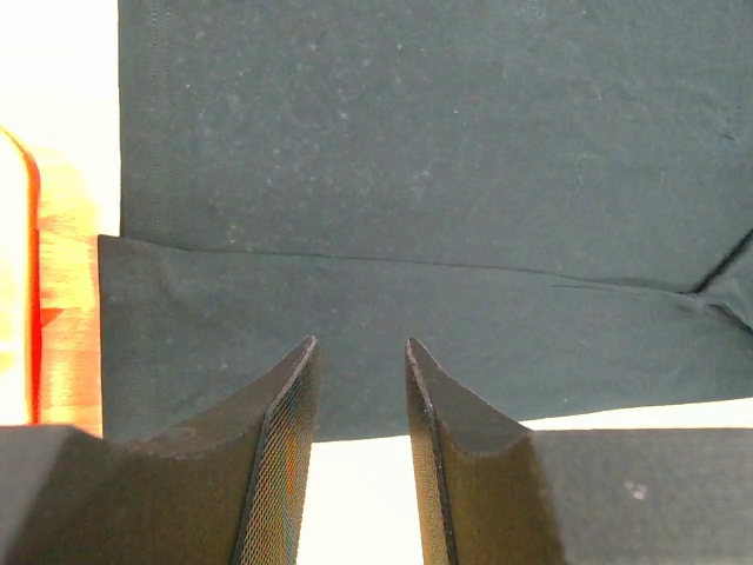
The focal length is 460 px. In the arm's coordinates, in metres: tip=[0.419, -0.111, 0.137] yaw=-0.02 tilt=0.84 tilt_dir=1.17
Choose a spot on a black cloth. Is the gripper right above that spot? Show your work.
Black cloth: pixel (197, 323)
Where the gripper would land: (289, 300)
Offset right in the picture ≈ -0.049 m
Offset up in the picture ≈ -0.010 m
Picture right, in the arm's axes = (cos(yaw), sin(yaw)) = (cos(-0.02), sin(-0.02)) = (1.000, -0.020)
Picture up, in the arm's axes = (-sin(yaw), cos(yaw)) = (0.020, 1.000)
Move = offset right × picture right + offset up × picture up = -0.049 × (1.000, -0.020) + (-0.010) × (0.020, 1.000) = (-0.049, -0.009) m
Goal = tip + move = (0.419, -0.111) + (-0.049, -0.009) = (0.370, -0.120) m
Distance to move = √((-0.049)² + (-0.009)²) = 0.050 m
Lined up (within 0.02 m)? 0.050 ≥ 0.02, so no
